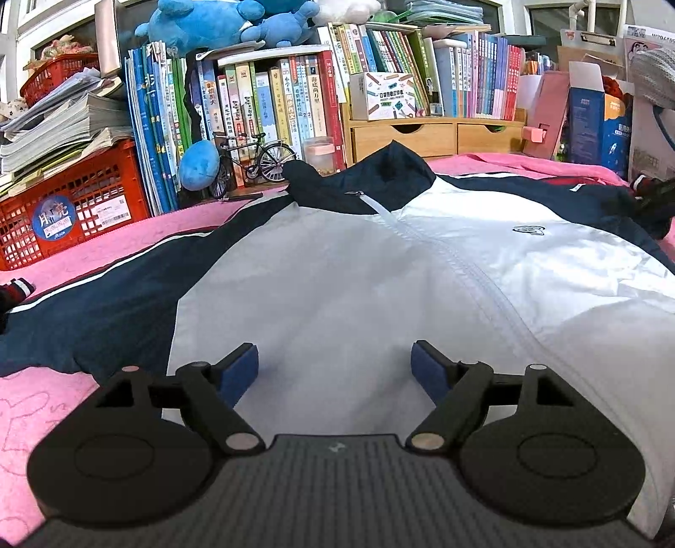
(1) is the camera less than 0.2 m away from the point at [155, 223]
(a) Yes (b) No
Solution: b
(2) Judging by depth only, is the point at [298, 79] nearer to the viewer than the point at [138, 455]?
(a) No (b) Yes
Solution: a
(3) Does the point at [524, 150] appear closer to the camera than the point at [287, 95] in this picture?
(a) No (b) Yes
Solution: a
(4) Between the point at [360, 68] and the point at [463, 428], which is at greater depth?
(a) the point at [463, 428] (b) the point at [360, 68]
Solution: b
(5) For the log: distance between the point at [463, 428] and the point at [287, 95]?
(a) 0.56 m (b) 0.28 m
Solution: a
